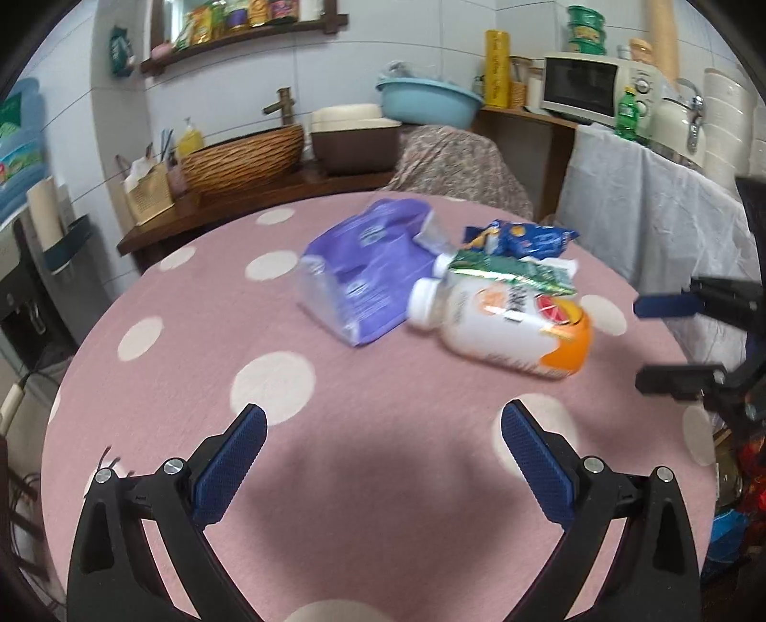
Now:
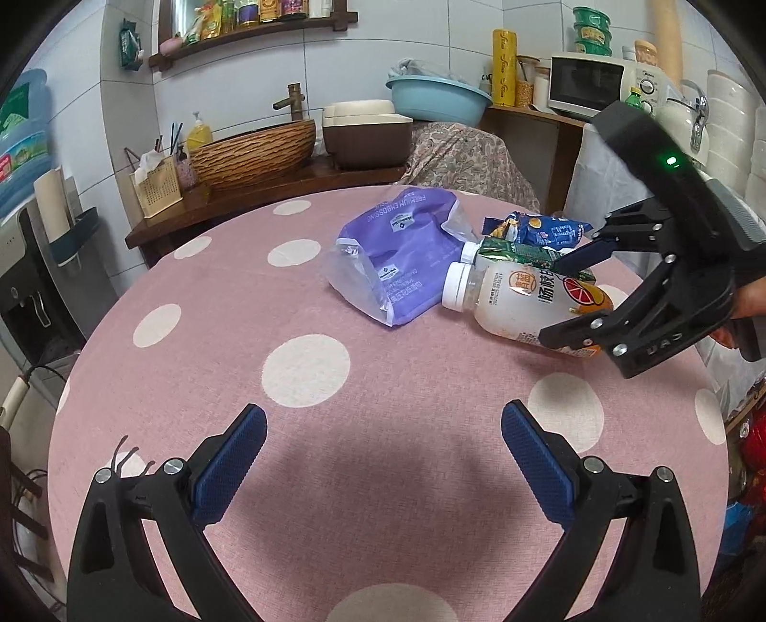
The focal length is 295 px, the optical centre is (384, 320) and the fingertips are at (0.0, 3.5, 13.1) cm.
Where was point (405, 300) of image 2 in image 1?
[374, 316]
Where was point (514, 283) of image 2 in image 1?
[481, 302]
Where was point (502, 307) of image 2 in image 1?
[469, 327]
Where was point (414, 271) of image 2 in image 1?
[385, 286]
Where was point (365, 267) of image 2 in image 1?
[330, 285]
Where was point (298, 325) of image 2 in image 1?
[269, 342]
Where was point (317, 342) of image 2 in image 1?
[285, 360]
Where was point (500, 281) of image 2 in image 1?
[466, 299]
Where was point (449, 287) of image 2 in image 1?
[414, 305]
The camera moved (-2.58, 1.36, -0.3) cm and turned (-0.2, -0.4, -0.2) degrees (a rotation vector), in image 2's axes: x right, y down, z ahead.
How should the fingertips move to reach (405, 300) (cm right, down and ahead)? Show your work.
Same point in image 1: (374, 316)
Lens distortion: small
With the camera's turn undone = (374, 316) rotated by (0.2, 0.4, 0.2) degrees = (376, 315)
Disparity in x = 376 - 405 = -29 px
Pixels from centre = 376 - 384 = -8 px
Depth = (focal length × move right - pixels from centre × move ahead) / disparity = (295 × (-2.58) - (-8) × (-0.3)) / (-29) = (-761.1 - 2.4) / (-29) = -763.5 / (-29) = 26.3 cm
Right of the camera = (x - centre x) × depth / focal length = (405 - 384) × 26.3 / 295 = 1.9 cm
Down from the camera = (y - centre y) × depth / focal length = (300 - 320) × 26.3 / 295 = -1.8 cm
From the fingertips = (right, down, depth) - fingertips = (1.9, -1.8, 26.3) - (0.0, 3.5, 13.1) = (1.9, -5.3, 13.2) cm
Would the fingertips close on that exact spot? no
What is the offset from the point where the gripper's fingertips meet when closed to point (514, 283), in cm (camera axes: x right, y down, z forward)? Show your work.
Same point in image 1: (481, 302)
Lens distortion: too large to triangulate
Depth ≈ 19.6 cm
Right of the camera ≈ 9.4 cm
Down from the camera ≈ -2.7 cm
From the fingertips = (right, down, depth) - fingertips = (9.4, -2.7, 19.6) - (0.0, 3.5, 13.1) = (9.4, -6.2, 6.5) cm
Would the fingertips close on that exact spot? no
